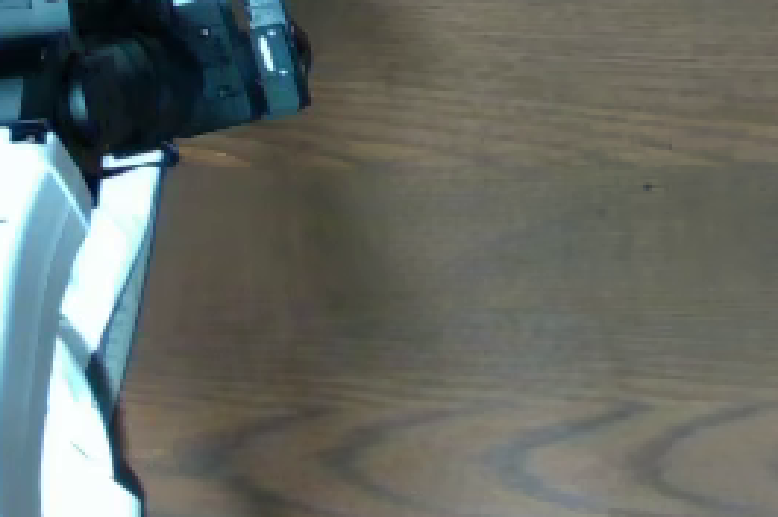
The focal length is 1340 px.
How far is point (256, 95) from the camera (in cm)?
71.6
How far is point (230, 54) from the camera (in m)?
0.693
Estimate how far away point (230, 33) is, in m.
0.693
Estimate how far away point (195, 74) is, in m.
0.697
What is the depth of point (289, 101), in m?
0.714
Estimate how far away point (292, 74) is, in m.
0.711
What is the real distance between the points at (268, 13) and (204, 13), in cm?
3.5
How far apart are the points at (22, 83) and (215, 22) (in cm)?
17.5
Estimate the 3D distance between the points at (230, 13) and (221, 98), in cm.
4.4
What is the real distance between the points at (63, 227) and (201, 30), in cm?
19.8
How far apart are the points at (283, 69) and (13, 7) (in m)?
0.158
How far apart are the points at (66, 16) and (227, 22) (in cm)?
12.0
